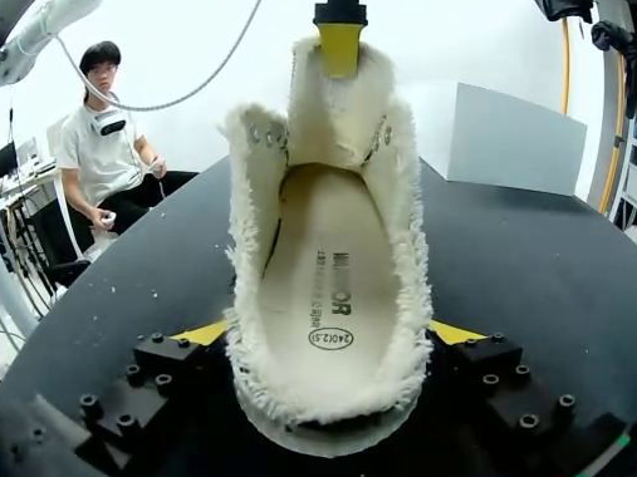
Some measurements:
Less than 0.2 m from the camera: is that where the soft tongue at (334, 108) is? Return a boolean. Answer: true
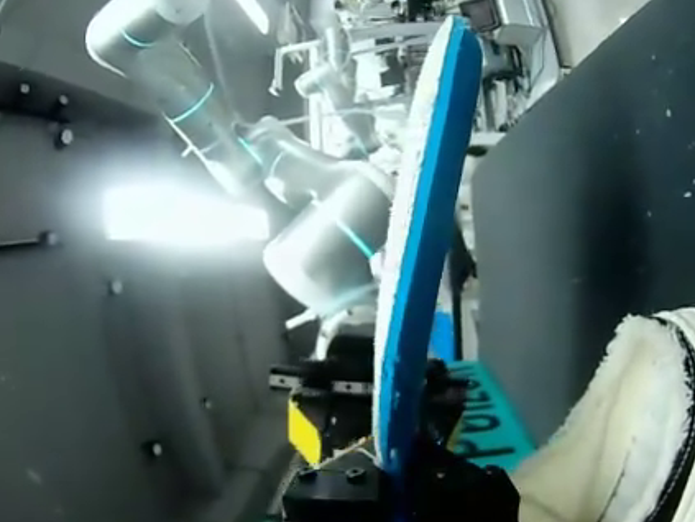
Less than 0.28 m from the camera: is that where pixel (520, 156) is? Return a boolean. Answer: false
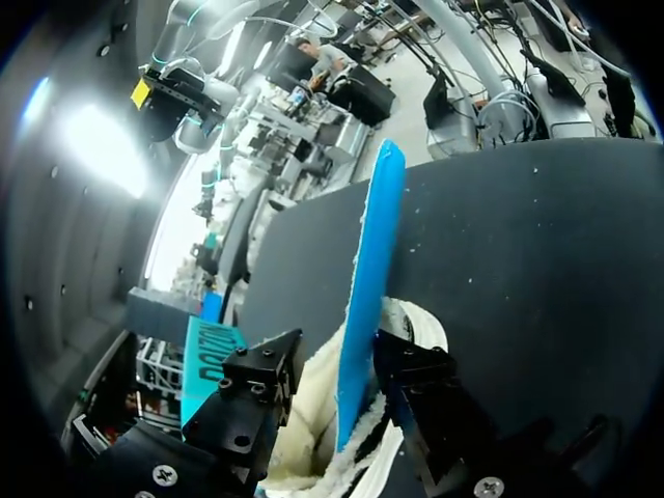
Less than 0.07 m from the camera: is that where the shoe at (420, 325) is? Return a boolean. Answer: false
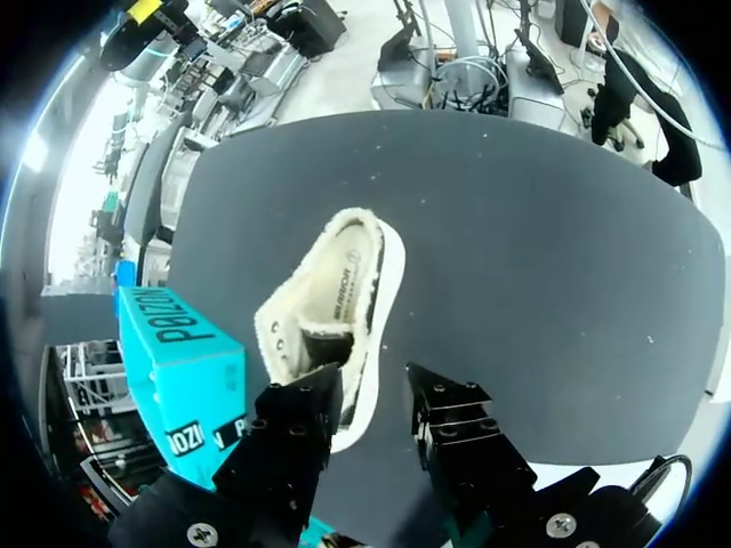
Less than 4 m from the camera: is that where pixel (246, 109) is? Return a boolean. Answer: true
